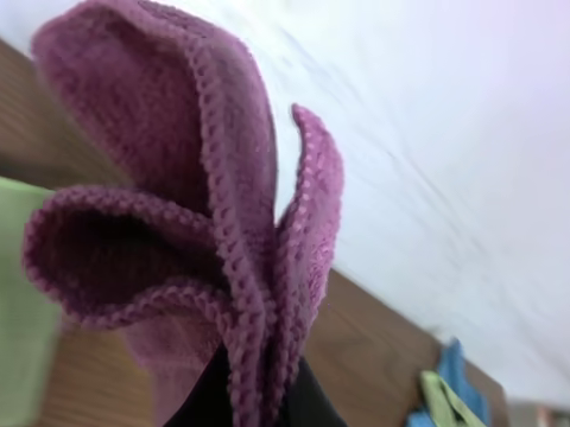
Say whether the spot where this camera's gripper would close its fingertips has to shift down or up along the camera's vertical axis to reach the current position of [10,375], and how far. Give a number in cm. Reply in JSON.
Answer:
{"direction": "down", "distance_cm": 4.7}

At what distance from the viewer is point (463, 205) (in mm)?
451

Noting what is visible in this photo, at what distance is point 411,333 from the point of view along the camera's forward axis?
25.64 inches

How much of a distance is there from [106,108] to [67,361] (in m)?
0.219

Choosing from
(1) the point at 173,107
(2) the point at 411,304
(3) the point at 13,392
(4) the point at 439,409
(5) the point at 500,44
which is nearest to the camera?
(1) the point at 173,107

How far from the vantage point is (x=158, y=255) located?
0.306ft

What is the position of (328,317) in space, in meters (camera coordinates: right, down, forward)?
(0.052, 0.128, 0.482)

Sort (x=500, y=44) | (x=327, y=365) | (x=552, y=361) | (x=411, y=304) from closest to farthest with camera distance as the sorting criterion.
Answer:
(x=500, y=44) < (x=327, y=365) < (x=411, y=304) < (x=552, y=361)

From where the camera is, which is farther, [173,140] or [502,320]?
[502,320]

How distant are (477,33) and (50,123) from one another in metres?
0.325

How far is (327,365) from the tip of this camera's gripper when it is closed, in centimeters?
39.0

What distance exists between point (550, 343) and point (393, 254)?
460mm

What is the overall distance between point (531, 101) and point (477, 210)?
0.488ft

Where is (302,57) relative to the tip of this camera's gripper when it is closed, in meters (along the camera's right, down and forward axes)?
(0.022, -0.159, 0.215)

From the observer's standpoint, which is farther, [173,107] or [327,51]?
[327,51]

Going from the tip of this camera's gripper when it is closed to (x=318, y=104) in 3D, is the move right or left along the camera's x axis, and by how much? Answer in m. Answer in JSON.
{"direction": "right", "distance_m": 0.038}

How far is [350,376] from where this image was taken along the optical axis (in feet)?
1.584

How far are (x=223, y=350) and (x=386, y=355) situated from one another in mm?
540

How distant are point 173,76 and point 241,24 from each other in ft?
0.755

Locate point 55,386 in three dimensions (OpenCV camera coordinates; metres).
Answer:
(-0.147, 0.110, 0.233)

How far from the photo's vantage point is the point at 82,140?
293mm

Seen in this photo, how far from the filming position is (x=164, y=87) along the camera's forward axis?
3.48 inches

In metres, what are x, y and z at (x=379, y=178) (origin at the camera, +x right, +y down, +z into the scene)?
(0.099, -0.037, 0.419)

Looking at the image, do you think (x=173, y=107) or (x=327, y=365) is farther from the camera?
(x=327, y=365)

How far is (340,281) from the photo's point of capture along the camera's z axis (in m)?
0.526

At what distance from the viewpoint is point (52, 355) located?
0.236 m

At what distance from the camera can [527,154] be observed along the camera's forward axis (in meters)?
0.386
